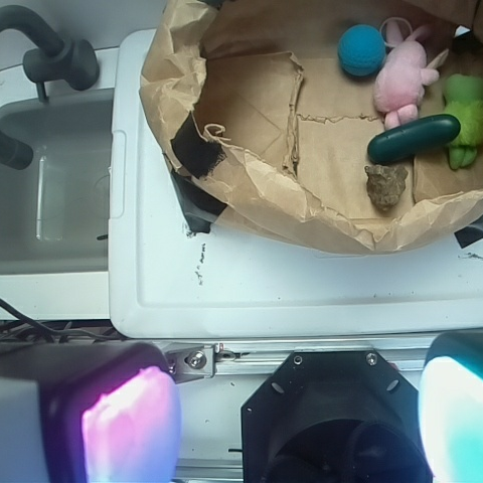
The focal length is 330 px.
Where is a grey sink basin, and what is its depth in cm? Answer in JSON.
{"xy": [44, 191], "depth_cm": 37.8}
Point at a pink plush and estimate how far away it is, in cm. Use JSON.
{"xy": [404, 75], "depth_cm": 25.9}
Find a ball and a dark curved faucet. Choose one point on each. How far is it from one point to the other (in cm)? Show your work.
Ball: pixel (362, 48), depth ≈ 26.5 cm
Dark curved faucet: pixel (33, 54), depth ≈ 28.3 cm
Gap across the image ≈ 30.1 cm
Depth gap = 28.3 − 26.5 = 1.8 cm
Total distance = √(gap across the image² + depth gap²) = √(30.1² + 1.8²) = 30.2 cm
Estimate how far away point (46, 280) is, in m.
0.310
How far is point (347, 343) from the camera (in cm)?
27.9
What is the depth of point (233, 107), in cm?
29.6
